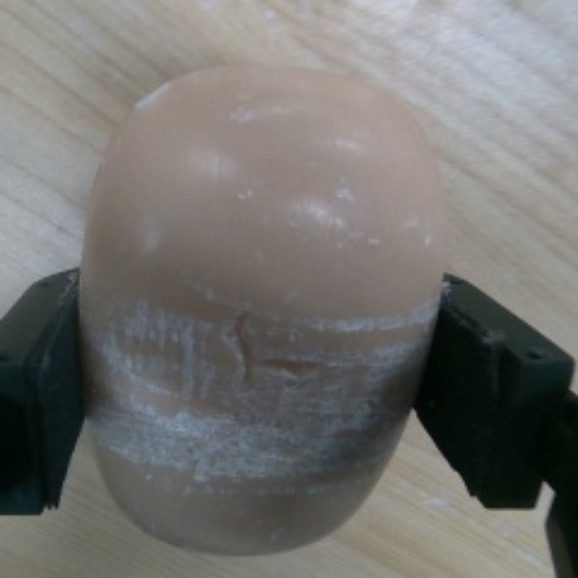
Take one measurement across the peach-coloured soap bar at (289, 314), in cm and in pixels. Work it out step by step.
True span ≈ 5.2 cm
Opposite edges: (79, 295), (432, 327)
Apparent span = √((432 − 79)² + (327 − 295)²) = 354 px
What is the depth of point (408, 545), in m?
0.14
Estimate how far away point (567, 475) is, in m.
0.07
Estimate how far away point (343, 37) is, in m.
0.09
